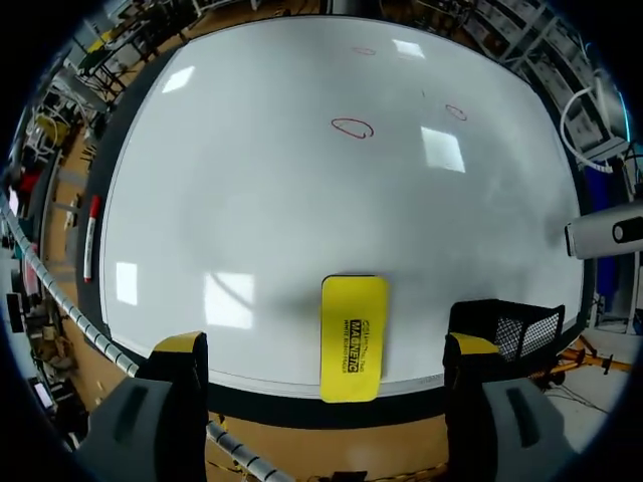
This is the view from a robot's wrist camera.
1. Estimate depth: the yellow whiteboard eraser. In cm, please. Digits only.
15.1
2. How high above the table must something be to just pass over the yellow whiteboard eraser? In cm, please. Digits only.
2.7
